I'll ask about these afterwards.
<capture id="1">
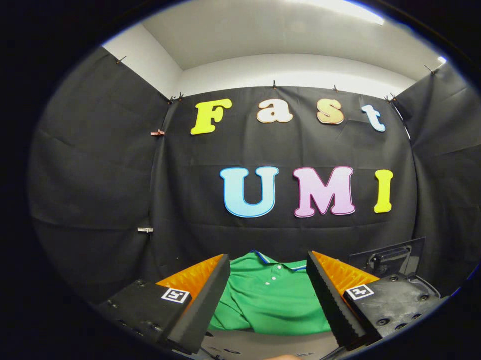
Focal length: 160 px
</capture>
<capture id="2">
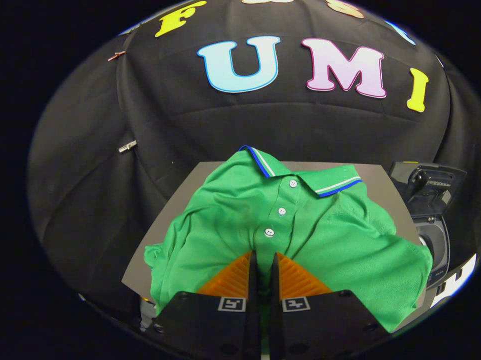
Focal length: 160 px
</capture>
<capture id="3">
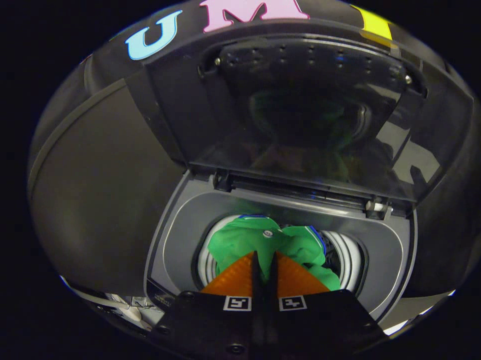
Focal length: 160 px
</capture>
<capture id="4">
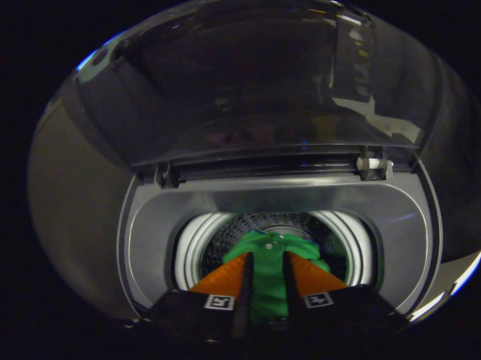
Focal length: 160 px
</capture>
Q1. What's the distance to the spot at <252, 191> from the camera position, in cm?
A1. ~14.9 cm

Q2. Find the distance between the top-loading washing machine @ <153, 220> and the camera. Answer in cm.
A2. ~18.5 cm

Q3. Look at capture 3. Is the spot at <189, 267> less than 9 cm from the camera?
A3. No

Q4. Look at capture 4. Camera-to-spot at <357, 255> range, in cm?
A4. ~15.5 cm

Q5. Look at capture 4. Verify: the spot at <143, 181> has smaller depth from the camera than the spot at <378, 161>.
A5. No

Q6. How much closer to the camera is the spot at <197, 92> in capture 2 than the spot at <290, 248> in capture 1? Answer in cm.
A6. 21.0 cm

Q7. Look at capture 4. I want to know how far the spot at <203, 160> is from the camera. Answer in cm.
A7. ~17.0 cm

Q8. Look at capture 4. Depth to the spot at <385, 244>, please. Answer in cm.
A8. ~12.7 cm

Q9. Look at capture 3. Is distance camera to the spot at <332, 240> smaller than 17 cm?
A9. No

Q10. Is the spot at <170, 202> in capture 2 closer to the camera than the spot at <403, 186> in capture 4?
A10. No

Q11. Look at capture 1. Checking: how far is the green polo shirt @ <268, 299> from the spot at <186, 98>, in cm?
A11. ~141.6 cm

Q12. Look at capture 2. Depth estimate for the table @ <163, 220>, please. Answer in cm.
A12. ~21.0 cm

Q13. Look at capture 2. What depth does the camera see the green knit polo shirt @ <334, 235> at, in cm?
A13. ~12.4 cm

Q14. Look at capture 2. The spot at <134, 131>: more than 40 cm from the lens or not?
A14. Yes

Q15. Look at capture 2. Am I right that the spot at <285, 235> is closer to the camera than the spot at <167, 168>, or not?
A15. Yes

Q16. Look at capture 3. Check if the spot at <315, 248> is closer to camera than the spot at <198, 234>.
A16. Yes

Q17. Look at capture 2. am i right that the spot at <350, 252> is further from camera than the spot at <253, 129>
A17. No

